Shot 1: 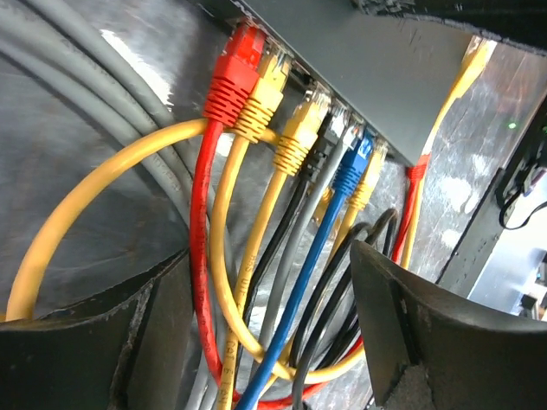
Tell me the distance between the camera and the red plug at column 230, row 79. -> Around 116 millimetres.
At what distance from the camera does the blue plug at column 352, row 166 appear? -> The depth is 173 millimetres.
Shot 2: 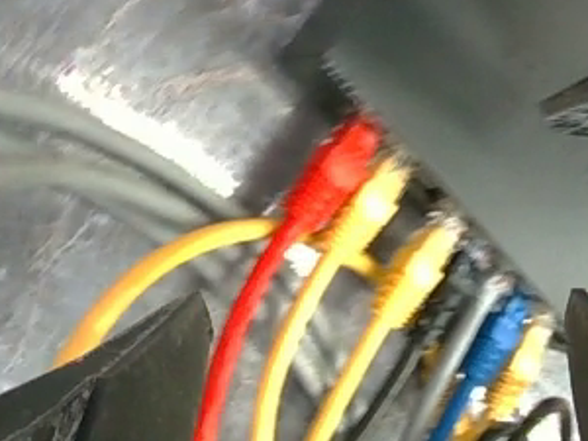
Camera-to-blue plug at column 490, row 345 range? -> Close to 247 millimetres.
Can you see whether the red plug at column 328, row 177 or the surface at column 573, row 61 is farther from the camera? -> That's the surface at column 573, row 61.
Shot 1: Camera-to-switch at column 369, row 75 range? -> Its depth is about 149 millimetres.
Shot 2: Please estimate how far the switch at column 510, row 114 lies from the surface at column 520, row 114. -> Roughly 5 millimetres.
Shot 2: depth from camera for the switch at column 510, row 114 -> I'd estimate 229 millimetres.
